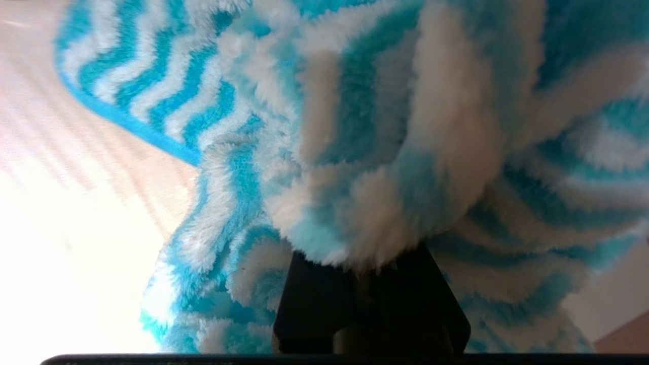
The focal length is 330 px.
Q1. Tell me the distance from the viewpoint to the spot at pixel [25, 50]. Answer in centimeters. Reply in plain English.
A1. I'd say 15.7 cm.

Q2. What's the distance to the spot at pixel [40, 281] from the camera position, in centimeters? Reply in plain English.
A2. Somewhere near 16.3 cm.

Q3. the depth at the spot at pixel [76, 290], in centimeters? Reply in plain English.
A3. 16.4 cm, roughly.

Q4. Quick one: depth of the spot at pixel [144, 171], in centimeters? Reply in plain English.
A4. It's about 16.2 cm away.

